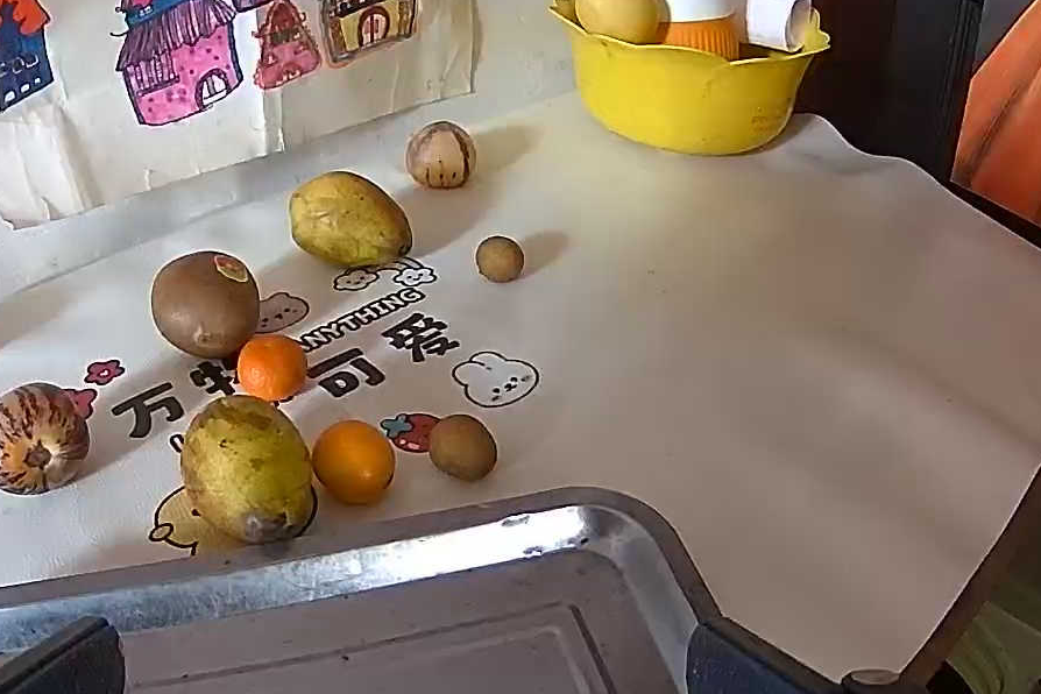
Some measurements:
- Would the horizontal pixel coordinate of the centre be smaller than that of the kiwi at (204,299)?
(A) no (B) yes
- (A)
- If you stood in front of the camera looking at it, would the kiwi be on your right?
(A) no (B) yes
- (B)
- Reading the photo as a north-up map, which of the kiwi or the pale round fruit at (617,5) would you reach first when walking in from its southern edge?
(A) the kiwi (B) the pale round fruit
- (A)
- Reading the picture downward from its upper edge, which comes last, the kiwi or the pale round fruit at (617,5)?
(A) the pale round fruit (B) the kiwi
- (B)
